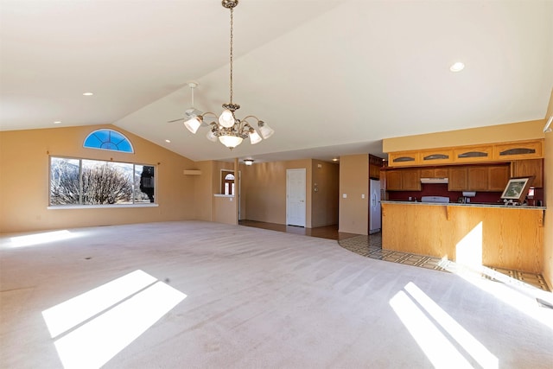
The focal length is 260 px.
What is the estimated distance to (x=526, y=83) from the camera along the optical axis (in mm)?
3488

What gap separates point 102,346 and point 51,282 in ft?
7.02

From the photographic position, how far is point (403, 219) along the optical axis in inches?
216

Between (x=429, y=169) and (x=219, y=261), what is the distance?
530 cm

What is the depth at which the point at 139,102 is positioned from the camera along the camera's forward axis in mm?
6145

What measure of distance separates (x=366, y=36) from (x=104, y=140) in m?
8.72

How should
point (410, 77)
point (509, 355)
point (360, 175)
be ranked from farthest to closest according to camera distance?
point (360, 175), point (410, 77), point (509, 355)

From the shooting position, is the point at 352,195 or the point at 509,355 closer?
the point at 509,355

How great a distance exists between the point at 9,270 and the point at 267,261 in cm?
393

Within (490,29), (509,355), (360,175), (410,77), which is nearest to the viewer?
(509,355)

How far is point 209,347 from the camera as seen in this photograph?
2.08 m

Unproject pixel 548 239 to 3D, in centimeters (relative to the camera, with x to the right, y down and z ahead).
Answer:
(383, 78, 364)

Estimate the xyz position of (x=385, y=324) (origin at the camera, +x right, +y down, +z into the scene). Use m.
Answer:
(1.04, 1.34, 2.46)

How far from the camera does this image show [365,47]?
342cm

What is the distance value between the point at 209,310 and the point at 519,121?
5435mm

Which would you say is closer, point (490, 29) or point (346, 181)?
point (490, 29)

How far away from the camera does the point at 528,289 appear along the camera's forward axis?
11.2 feet

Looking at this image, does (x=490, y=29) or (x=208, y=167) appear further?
(x=208, y=167)

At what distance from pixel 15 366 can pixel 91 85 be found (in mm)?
4204

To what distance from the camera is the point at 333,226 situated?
9125 mm

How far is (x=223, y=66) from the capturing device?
14.3 ft

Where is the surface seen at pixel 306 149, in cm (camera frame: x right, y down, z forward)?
(85, -98, 733)

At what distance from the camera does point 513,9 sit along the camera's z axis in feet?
8.52
